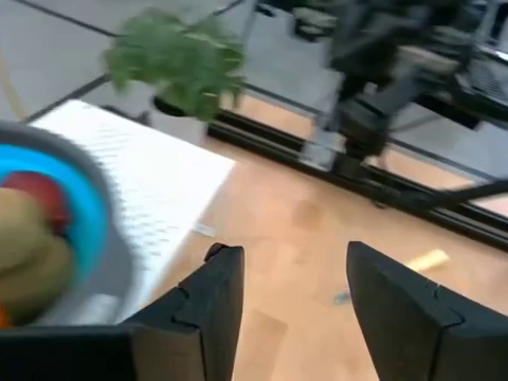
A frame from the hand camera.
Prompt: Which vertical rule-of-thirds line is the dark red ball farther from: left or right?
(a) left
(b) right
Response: b

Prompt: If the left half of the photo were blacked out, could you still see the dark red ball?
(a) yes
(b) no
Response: b

